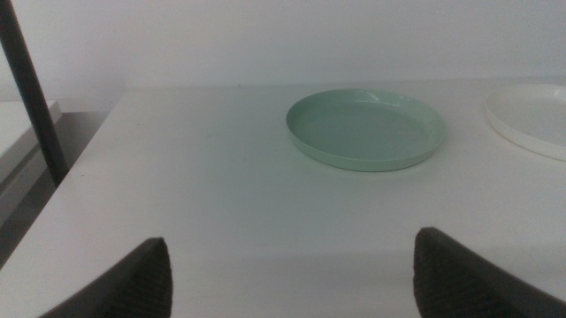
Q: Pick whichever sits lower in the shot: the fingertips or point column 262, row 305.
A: point column 262, row 305
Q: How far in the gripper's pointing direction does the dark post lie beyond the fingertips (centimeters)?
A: about 28.2 cm
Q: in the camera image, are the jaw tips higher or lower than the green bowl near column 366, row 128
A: lower
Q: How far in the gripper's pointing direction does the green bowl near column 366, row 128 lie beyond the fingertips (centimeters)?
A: about 38.4 cm
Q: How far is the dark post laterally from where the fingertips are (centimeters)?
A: left 24.2 cm
